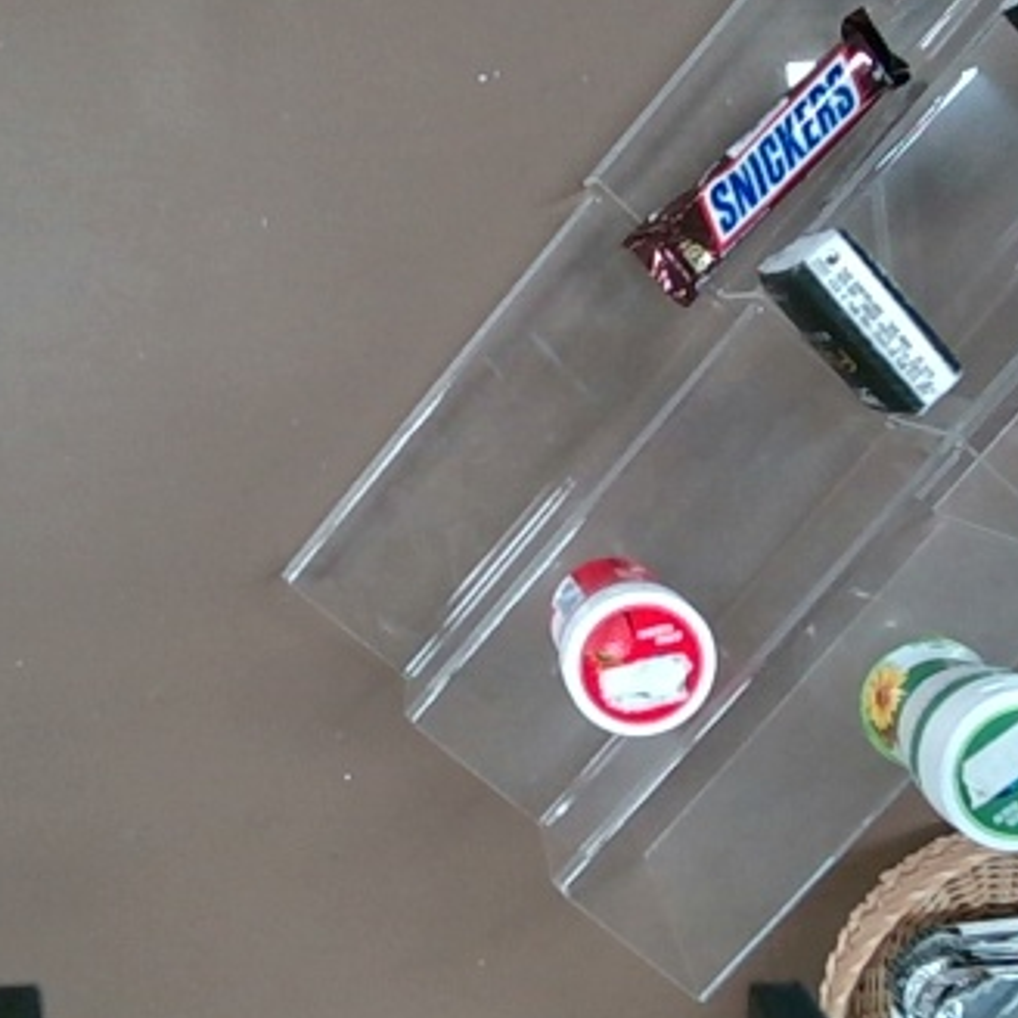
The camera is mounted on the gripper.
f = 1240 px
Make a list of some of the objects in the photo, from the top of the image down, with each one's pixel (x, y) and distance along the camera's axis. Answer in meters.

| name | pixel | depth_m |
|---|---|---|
| chocolate candy bar | [681, 243] | 0.511 |
| chocolate candy bar | [824, 283] | 0.421 |
| white plastic jar | [634, 656] | 0.399 |

